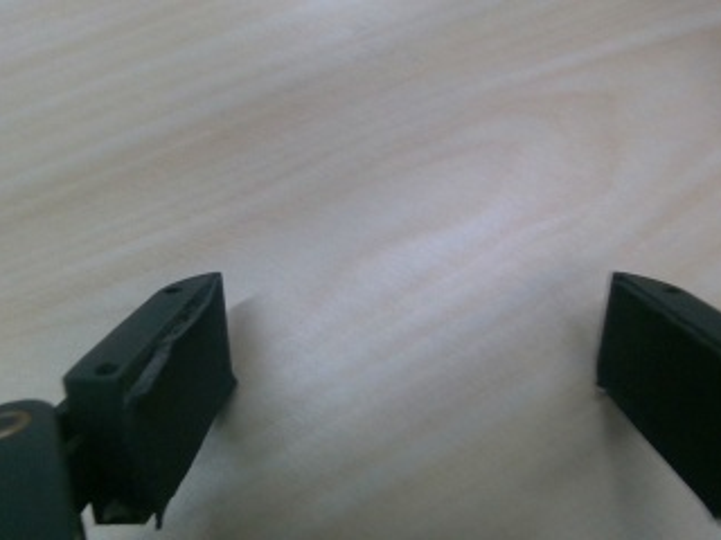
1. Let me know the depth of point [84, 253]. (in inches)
Its depth is about 4.4 inches.
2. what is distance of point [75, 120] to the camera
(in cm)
Point [75, 120] sits about 12.4 centimeters away.
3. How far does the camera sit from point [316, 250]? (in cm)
Point [316, 250] sits about 11.3 centimeters away.
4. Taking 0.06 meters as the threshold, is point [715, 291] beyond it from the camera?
yes
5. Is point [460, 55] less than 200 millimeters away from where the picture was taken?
yes
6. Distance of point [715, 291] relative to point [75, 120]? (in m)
Looks like 0.159 meters.
